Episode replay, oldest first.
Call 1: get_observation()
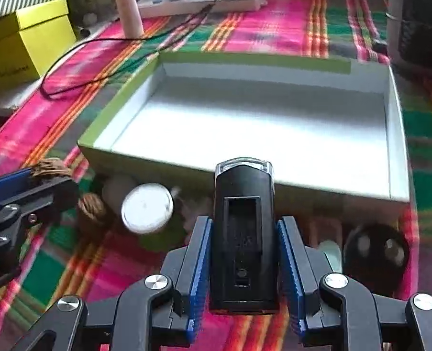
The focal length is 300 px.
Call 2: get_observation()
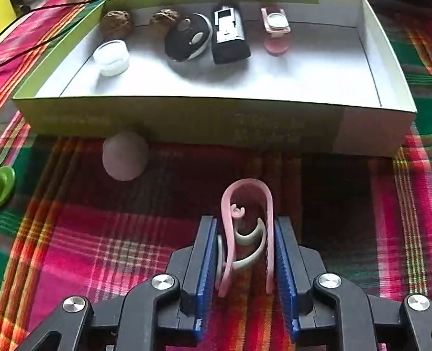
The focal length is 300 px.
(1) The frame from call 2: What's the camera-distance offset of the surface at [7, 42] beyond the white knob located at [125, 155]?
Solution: About 7 in
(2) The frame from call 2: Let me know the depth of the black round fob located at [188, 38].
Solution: About 8 in
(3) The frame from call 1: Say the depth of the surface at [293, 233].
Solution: About 4 in
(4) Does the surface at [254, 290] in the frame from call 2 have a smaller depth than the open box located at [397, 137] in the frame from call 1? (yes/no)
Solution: Yes
